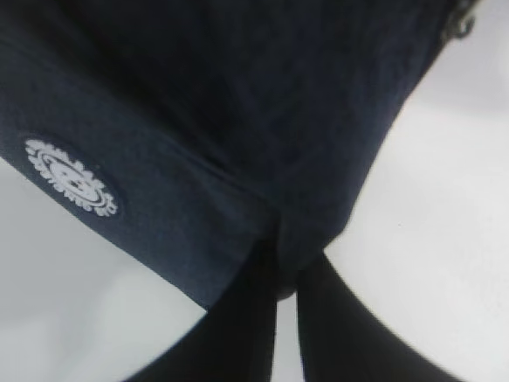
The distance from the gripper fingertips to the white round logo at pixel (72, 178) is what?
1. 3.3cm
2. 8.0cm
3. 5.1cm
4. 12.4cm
2
